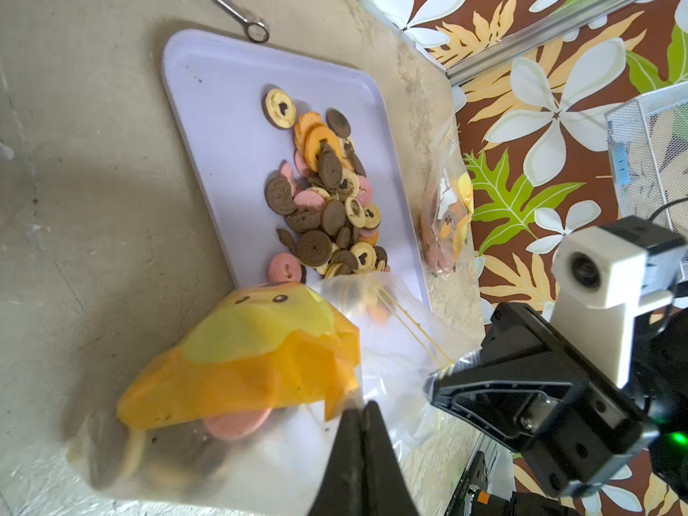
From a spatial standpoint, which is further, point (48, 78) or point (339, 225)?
point (339, 225)

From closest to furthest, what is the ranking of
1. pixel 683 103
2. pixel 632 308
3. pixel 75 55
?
pixel 632 308
pixel 75 55
pixel 683 103

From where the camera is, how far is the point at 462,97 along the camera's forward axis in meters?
0.687

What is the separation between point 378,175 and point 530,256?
473mm

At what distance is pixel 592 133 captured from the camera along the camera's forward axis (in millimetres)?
535

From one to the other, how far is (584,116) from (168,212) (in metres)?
0.724

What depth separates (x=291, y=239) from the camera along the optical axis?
0.828ft

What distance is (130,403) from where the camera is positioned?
13.7 cm

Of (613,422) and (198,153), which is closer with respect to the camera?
(613,422)

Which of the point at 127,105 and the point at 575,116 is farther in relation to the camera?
the point at 575,116

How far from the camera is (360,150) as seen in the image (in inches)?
13.61

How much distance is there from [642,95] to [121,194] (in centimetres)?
62.4

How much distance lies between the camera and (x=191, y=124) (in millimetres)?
202

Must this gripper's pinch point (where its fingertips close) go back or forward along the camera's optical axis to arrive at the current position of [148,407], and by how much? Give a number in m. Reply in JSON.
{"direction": "forward", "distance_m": 0.039}

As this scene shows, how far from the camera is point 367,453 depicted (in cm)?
7.2

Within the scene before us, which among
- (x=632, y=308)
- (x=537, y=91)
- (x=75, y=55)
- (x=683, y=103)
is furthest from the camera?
(x=537, y=91)

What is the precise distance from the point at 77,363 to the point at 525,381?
0.237 metres

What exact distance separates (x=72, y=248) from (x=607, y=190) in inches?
30.04

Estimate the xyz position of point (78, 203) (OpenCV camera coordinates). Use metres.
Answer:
(-0.138, -0.027, 0.160)

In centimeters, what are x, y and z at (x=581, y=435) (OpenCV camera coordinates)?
(14.0, 9.8, 16.3)

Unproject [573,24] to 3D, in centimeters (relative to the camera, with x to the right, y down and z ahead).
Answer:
(44.2, -41.9, 52.3)

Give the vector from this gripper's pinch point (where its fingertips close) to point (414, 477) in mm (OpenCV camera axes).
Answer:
(90, 223, 286)

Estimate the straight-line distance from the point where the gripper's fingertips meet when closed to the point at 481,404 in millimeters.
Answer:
124

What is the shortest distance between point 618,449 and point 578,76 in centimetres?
66.3

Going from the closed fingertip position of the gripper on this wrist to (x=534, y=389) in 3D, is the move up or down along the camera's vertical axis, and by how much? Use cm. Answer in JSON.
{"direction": "down", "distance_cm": 2.0}

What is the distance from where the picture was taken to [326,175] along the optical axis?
25.6 centimetres

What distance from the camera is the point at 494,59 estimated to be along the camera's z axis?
2.003 feet
